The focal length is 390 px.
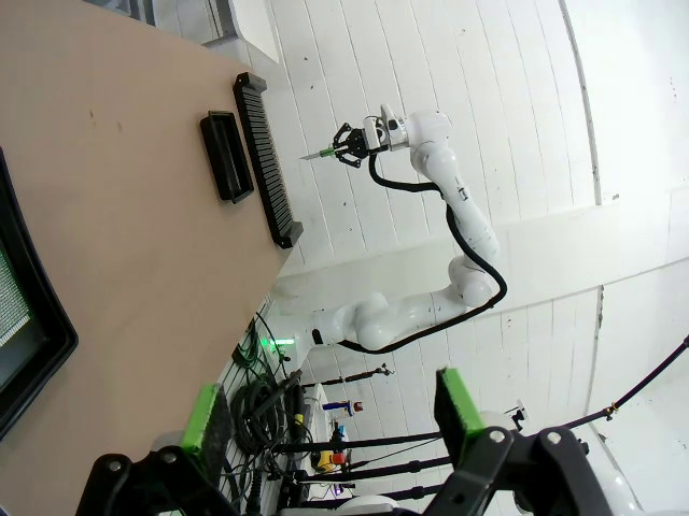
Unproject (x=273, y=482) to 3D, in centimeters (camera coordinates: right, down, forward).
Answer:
(-18.7, 59.7, 93.1)

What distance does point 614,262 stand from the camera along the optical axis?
7.372ft

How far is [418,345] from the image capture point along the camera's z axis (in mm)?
2519

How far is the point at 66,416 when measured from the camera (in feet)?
0.884

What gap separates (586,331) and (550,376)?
43.5 cm

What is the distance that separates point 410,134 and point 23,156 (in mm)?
874

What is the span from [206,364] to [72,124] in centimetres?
38.6

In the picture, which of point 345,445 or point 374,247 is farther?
point 374,247

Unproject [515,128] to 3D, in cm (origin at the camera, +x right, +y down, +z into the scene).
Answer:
(101.1, -78.9, 203.9)

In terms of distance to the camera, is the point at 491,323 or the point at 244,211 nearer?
the point at 244,211

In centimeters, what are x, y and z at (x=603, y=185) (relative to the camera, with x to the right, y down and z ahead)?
(169.0, -50.2, 209.4)

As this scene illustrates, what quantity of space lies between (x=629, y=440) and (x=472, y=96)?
10.141 ft

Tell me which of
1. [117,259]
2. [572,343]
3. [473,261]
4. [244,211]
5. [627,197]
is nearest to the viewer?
[117,259]

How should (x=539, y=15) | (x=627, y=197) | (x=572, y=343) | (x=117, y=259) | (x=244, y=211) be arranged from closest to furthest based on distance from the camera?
(x=117, y=259) < (x=244, y=211) < (x=539, y=15) < (x=627, y=197) < (x=572, y=343)

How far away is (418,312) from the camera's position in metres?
1.109

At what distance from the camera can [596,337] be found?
245.0 cm

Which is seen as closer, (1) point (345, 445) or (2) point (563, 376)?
(1) point (345, 445)

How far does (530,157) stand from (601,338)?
1.506m

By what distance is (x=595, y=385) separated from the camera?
8.483ft

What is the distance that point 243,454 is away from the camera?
85.4 cm

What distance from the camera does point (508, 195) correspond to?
7.081 feet

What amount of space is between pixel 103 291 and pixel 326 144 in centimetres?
194.1

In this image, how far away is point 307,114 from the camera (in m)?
2.122
